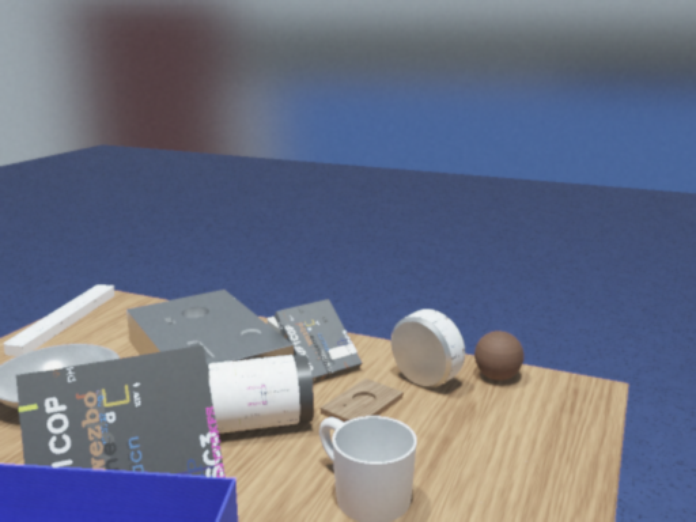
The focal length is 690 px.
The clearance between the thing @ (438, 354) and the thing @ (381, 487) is 15.8 cm.
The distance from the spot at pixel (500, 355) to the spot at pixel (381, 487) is 27.4 cm.
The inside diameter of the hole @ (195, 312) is 3.5 cm.
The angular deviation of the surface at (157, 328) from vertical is 90°.
